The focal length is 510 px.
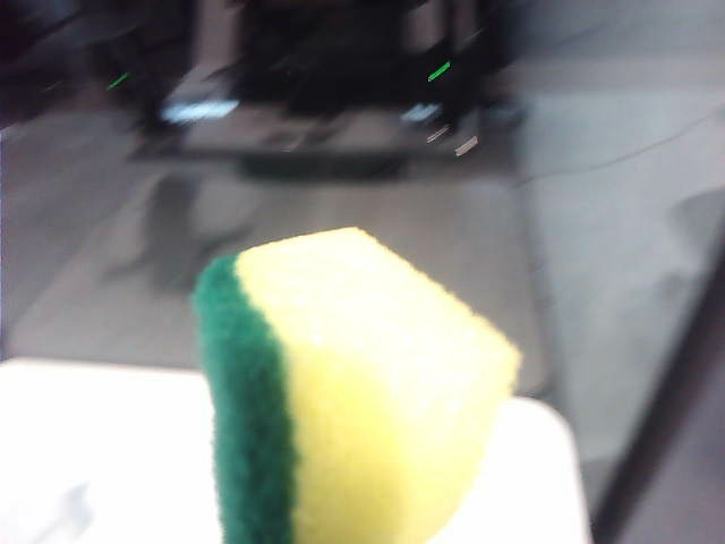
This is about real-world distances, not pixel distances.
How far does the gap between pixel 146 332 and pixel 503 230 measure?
1.807 feet

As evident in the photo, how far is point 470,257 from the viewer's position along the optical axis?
0.775m

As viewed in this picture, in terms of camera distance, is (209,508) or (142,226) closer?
(209,508)

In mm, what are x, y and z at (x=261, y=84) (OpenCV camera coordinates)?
(-240, -415, 1153)

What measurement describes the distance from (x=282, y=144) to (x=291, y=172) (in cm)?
7.3

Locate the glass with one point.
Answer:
(339,203)

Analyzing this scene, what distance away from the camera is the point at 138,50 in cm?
100.6

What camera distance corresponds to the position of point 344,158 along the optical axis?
0.990 metres

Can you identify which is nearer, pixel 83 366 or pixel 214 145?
pixel 83 366

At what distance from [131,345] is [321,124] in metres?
0.599

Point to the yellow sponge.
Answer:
[374, 385]

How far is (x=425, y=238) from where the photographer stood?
32.28 inches

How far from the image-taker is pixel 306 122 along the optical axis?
108.6cm

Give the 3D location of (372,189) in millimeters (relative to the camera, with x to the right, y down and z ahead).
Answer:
(6, -146, 934)

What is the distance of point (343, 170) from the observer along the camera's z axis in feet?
3.251

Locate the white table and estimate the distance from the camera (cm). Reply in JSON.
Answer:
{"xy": [103, 453], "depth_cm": 57.1}

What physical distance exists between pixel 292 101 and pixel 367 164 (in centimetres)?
26.3

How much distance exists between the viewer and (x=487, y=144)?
1.013 m

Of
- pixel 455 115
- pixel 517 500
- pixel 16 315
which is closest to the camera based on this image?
pixel 517 500

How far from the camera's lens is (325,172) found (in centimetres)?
98.9
